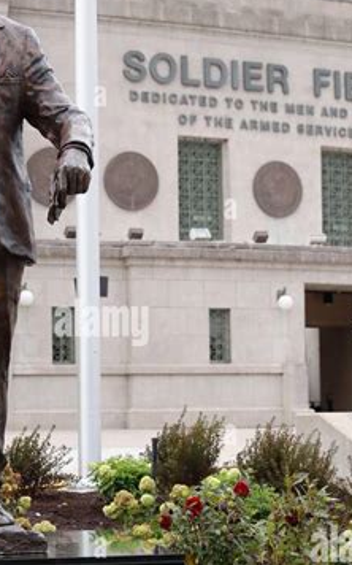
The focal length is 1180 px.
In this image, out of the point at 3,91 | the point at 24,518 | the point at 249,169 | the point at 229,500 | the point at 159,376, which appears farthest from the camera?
the point at 249,169

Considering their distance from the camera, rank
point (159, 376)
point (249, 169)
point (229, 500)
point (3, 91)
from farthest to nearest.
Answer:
1. point (249, 169)
2. point (159, 376)
3. point (229, 500)
4. point (3, 91)

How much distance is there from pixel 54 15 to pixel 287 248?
9.92m

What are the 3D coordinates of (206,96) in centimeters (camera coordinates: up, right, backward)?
(576, 94, -3721)

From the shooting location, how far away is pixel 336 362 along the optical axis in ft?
137

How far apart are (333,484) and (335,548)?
450cm

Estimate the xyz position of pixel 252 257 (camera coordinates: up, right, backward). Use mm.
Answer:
(660, 2091, -32537)

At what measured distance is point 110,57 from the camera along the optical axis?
3599 cm

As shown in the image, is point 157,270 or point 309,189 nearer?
point 157,270

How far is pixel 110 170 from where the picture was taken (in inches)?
1400

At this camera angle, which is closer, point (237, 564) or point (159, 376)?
point (237, 564)

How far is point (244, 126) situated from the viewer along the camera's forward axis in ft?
123

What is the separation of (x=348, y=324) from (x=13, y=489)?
30.5 meters

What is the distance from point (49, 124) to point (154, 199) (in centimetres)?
3016

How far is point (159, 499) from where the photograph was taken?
10784 millimetres

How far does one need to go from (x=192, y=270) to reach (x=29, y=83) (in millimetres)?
25899

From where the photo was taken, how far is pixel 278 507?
302 inches

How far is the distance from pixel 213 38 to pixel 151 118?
3368 millimetres

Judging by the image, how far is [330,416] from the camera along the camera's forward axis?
1361 centimetres

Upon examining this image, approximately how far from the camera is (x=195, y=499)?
22.2 ft

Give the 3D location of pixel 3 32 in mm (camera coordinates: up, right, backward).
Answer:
(1268, -877, -6058)

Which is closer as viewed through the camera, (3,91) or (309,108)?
(3,91)

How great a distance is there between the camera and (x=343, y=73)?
129 feet
